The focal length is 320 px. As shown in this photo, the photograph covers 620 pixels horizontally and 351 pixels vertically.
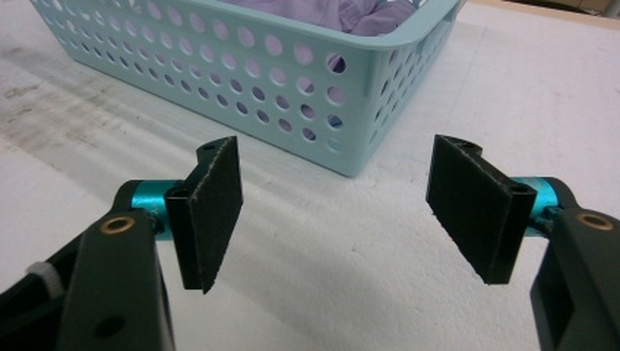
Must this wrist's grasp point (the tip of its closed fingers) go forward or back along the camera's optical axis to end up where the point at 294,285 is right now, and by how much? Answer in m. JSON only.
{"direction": "forward", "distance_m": 0.025}

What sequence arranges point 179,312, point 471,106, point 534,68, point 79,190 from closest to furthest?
point 179,312
point 79,190
point 471,106
point 534,68

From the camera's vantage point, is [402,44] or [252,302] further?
[252,302]

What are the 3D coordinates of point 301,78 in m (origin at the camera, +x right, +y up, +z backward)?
(-0.003, 0.043, -0.141)

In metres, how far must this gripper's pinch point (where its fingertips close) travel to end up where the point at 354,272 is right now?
0.048

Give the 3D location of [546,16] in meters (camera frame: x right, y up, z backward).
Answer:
(0.234, 0.157, -0.312)

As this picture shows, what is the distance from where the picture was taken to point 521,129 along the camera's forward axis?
203mm

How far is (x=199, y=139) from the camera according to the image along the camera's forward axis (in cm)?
19.8

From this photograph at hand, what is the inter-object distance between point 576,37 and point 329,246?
30.8 cm

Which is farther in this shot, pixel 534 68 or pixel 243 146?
pixel 534 68

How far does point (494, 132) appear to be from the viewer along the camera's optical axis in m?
0.201

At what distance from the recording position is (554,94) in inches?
8.95

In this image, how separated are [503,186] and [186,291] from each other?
4.92 inches

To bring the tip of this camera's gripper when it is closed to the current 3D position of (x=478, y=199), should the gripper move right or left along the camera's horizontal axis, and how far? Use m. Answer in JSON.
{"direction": "right", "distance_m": 0.036}

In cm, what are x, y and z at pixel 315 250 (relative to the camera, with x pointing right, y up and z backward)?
(0.3, -3.5, -14.8)

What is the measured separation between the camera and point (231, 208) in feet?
0.331

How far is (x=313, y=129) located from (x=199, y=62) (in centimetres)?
7.4

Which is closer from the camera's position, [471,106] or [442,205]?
[442,205]

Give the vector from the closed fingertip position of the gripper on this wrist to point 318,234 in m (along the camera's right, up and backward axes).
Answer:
(-0.005, -0.022, -0.042)

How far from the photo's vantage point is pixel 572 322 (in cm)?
5.5

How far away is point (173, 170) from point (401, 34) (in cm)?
13.9

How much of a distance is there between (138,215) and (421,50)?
0.566 feet

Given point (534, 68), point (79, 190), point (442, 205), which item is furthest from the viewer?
point (534, 68)

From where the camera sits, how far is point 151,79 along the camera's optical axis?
8.46 inches

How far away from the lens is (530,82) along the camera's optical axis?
237 mm

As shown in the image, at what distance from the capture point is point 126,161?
0.614 feet

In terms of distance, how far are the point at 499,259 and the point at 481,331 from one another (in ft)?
0.207
